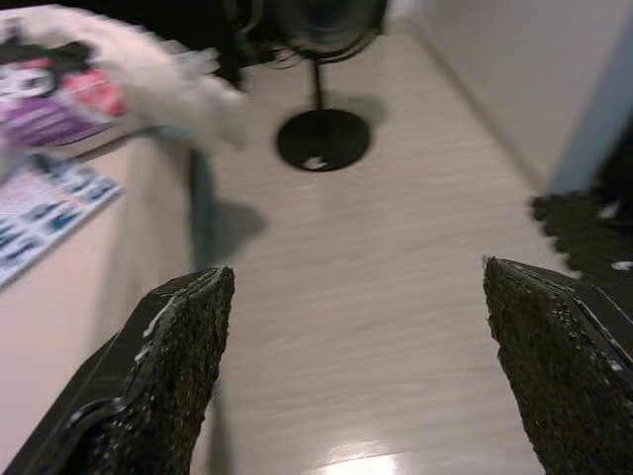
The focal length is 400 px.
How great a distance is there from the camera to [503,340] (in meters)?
0.095

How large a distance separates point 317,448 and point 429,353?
29.9cm

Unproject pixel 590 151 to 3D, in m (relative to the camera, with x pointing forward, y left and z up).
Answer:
(0.971, -0.677, 0.221)

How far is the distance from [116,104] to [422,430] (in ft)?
2.645

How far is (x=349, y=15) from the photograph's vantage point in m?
1.028

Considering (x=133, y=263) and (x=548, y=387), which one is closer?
(x=548, y=387)

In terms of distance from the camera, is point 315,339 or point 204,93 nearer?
point 204,93

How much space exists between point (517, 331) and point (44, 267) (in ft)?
1.975

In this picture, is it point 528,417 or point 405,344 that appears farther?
point 405,344

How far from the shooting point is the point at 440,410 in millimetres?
802

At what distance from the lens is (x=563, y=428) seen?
0.071 m

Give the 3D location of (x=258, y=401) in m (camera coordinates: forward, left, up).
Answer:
(0.838, 0.117, -0.332)

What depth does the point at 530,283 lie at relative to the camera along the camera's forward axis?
0.083 m

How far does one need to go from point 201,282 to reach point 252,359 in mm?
841

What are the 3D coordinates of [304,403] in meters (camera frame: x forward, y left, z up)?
(0.830, 0.022, -0.333)

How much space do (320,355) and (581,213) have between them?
766 millimetres

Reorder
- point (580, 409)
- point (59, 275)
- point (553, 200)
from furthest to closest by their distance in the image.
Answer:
point (553, 200) > point (59, 275) > point (580, 409)

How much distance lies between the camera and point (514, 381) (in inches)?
3.48

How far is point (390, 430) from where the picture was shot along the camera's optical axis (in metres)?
0.790

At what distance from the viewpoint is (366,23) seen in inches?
41.27

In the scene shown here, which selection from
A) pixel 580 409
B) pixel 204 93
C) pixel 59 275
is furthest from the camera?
pixel 204 93

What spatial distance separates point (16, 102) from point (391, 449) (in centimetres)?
85.6

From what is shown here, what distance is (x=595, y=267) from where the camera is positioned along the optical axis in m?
0.924
